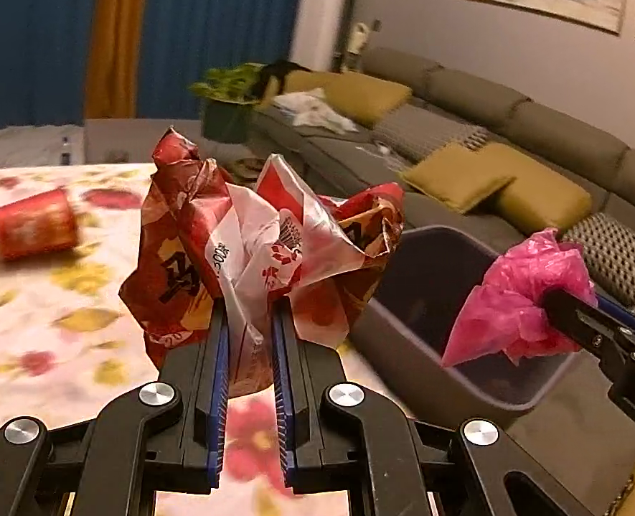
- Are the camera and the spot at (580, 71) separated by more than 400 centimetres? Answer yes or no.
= No
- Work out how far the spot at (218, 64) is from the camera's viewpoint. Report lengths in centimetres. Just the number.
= 310.4
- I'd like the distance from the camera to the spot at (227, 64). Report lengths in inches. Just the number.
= 123.3
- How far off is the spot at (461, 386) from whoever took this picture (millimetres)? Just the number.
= 281
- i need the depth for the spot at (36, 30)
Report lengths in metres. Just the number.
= 2.237
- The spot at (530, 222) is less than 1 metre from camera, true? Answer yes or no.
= No
